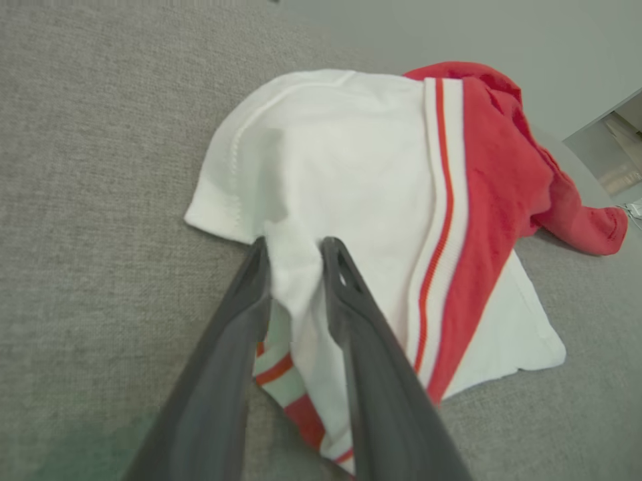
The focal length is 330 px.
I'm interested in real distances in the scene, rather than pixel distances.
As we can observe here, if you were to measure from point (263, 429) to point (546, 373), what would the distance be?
0.554ft

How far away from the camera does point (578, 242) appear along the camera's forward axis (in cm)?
27.9

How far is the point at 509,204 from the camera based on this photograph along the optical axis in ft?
0.475

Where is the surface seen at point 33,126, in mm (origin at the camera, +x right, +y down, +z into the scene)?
(-96, -38, 97)

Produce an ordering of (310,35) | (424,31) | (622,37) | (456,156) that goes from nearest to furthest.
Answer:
1. (456,156)
2. (310,35)
3. (424,31)
4. (622,37)

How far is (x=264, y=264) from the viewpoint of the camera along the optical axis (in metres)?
0.087

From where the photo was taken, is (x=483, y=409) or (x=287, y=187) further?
(x=483, y=409)

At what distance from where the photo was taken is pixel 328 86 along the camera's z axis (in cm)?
13.4

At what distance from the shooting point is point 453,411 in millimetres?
141

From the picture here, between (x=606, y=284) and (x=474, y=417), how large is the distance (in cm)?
24.7

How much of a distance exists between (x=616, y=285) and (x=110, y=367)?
1.347ft

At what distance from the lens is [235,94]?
0.517ft

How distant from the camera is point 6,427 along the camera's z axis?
0.218 ft

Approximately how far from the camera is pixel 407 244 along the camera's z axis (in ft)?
0.409

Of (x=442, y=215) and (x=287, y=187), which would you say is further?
(x=442, y=215)

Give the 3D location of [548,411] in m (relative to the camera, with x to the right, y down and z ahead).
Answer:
(0.116, 0.088, 0.177)

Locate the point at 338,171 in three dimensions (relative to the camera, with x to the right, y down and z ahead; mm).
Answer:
(6, -24, 113)

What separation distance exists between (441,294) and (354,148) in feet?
0.201

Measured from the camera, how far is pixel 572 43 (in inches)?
28.39

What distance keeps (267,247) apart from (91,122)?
83 millimetres

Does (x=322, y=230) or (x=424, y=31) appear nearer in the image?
(x=322, y=230)

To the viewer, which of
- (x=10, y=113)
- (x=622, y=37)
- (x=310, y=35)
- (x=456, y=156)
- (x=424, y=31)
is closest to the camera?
(x=10, y=113)
